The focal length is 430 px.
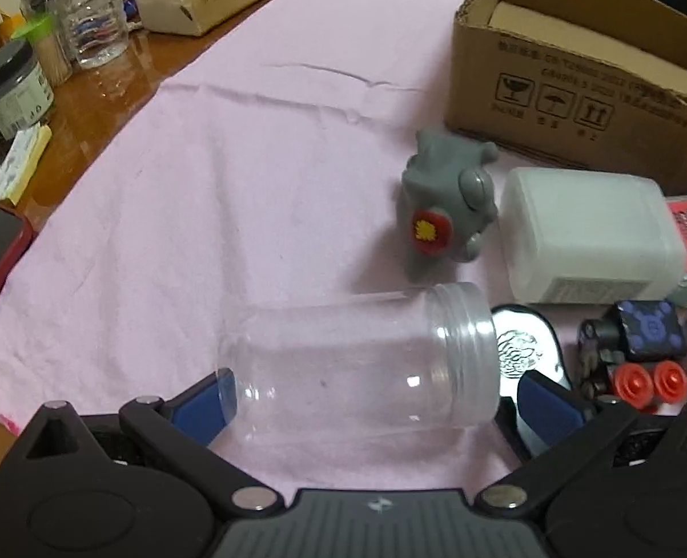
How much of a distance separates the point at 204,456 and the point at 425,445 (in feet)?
0.345

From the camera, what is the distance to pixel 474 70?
20.5cm

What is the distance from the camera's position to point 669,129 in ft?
0.574

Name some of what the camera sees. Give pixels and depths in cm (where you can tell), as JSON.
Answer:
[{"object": "clear plastic jar", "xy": [361, 363]}, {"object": "white container", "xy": [584, 242], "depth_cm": 15.6}, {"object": "grey toy", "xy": [449, 203], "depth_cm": 15.8}]

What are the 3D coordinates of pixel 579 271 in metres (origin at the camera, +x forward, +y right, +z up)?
(0.156, 0.097, 0.003)

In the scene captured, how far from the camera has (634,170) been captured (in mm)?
209

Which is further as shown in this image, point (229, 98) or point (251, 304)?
point (229, 98)

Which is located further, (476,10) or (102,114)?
(102,114)

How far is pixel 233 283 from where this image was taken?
0.197 meters

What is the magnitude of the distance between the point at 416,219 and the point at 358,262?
0.047 meters

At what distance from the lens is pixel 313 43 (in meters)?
0.314

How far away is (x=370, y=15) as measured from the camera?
13.49 inches

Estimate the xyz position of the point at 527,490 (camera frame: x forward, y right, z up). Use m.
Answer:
(0.059, 0.030, -0.036)

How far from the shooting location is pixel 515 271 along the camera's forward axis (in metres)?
0.177

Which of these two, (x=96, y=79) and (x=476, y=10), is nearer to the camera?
(x=476, y=10)

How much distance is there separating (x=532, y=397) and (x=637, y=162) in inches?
7.02

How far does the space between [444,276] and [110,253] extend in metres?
0.177

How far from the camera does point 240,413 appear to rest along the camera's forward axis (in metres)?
0.131
